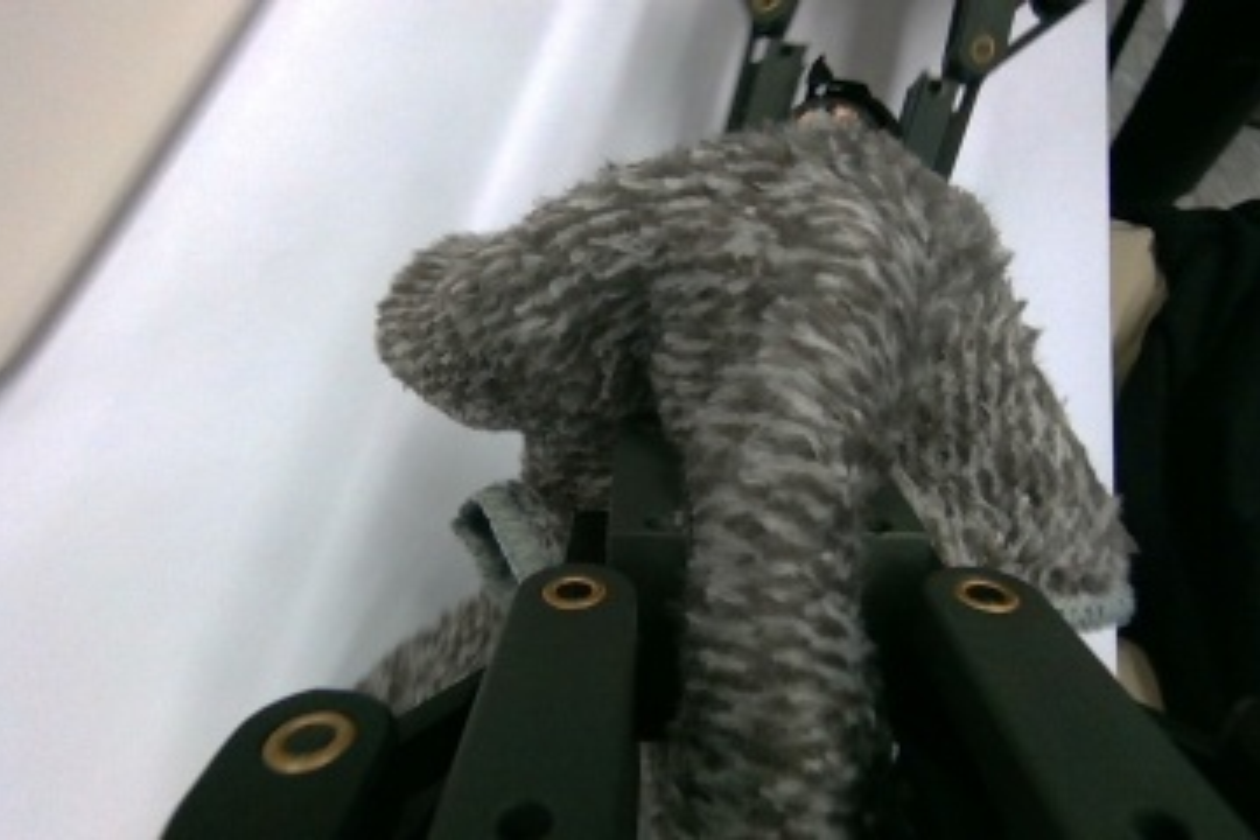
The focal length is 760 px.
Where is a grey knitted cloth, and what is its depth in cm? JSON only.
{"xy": [754, 288], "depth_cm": 8.3}
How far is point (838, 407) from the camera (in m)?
0.077
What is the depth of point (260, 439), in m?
0.193
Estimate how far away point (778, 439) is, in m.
0.075
